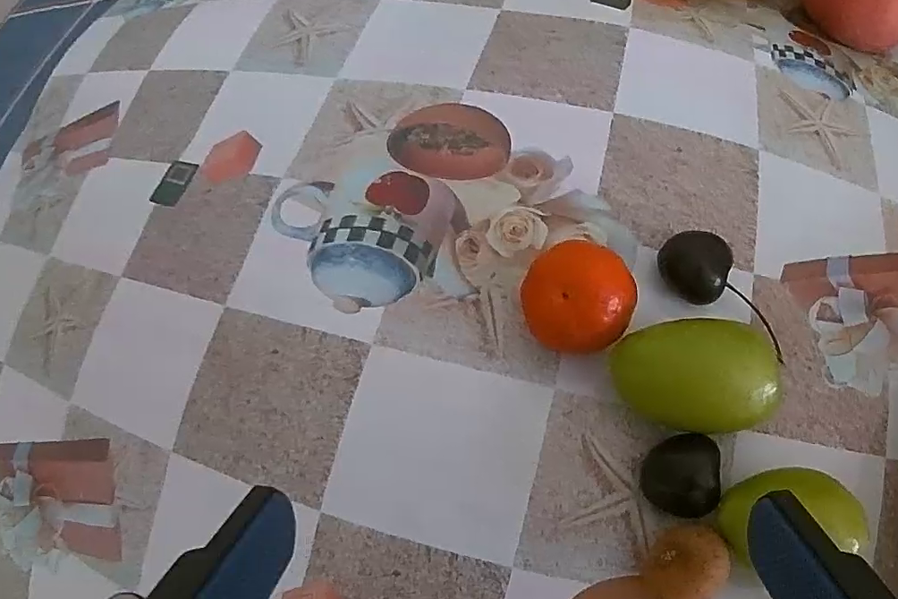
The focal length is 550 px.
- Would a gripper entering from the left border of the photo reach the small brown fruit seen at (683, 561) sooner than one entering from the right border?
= no
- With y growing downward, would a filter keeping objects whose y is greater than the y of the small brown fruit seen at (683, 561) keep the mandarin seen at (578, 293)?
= no
